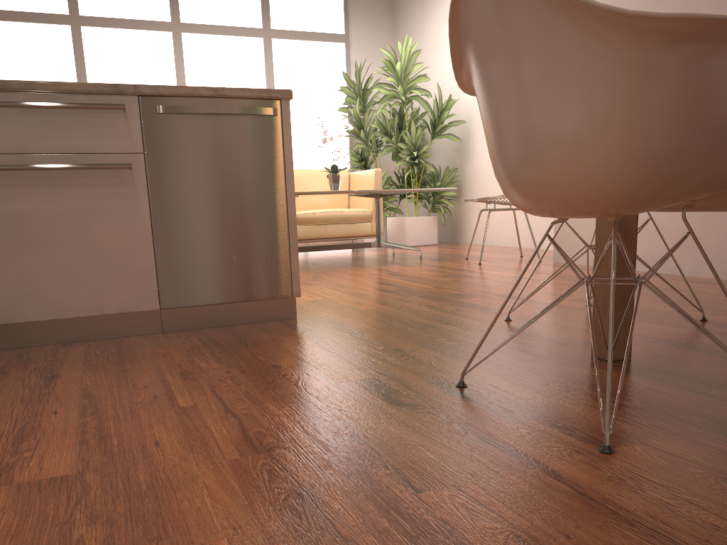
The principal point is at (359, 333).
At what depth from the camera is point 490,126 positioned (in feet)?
4.29

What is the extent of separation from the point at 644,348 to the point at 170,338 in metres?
1.60

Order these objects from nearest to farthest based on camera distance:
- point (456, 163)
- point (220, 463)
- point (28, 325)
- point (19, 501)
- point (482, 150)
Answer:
point (19, 501) < point (220, 463) < point (28, 325) < point (482, 150) < point (456, 163)

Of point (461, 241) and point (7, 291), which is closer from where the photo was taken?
point (7, 291)

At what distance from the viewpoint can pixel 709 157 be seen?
112 centimetres

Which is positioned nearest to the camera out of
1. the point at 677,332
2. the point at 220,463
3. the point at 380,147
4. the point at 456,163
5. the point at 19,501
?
the point at 19,501

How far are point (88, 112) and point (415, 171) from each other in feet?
15.0

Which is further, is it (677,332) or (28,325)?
(28,325)

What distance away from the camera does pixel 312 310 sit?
2.79 meters

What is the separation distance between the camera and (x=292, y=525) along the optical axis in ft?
2.98

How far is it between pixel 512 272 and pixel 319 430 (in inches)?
114

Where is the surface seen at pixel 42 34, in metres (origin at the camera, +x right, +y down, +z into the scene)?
(-3.24, -3.06, 6.41)

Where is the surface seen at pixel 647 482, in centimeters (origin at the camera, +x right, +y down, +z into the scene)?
(46, 24, 100)

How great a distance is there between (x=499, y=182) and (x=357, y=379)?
2.03 feet

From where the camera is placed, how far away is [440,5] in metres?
6.77

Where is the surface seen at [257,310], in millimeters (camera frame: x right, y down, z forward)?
(-410, -92, 2531)

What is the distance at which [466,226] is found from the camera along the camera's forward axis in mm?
6793

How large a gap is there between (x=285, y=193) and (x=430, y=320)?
0.76m

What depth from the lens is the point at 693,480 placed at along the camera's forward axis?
1.00 m

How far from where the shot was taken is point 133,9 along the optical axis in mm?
6683

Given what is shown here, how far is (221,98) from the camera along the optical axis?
2.32 m

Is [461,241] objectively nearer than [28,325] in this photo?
No

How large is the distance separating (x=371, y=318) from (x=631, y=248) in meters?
1.09
